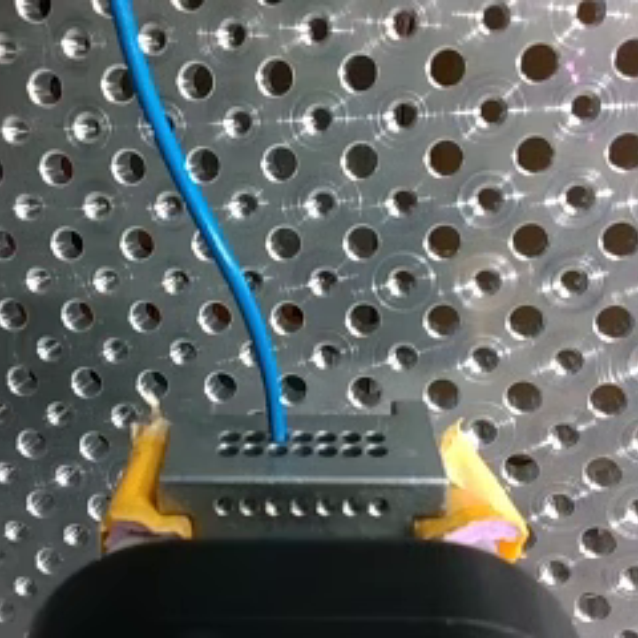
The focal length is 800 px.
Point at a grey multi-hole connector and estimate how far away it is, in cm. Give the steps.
Location: (344, 485)
Opposite edges: (160, 473), (441, 468)
Apparent span = √((441 - 160)² + (473 - 468)²) = 281 px
Actual span ≈ 4.3 cm
Depth = focal length · actual span / apparent span = 800 · 4.3 / 281 = 12.2 cm
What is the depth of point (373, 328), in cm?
20.8
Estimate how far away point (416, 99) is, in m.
0.187
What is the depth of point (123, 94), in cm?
20.6
